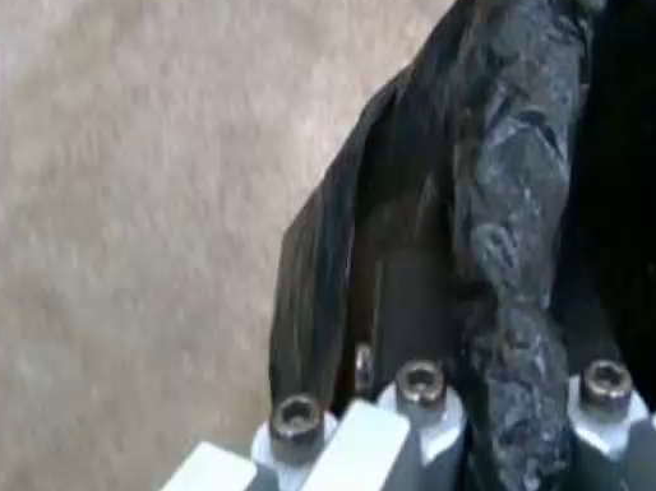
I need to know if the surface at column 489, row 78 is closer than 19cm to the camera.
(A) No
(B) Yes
B
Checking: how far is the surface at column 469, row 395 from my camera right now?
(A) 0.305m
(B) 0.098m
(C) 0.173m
B
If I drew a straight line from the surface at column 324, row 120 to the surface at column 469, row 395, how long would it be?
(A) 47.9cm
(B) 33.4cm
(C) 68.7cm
A
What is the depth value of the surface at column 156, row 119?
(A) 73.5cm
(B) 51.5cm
B
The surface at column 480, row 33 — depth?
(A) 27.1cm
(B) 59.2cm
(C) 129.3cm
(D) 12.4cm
D
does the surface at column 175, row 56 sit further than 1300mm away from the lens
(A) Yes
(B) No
B
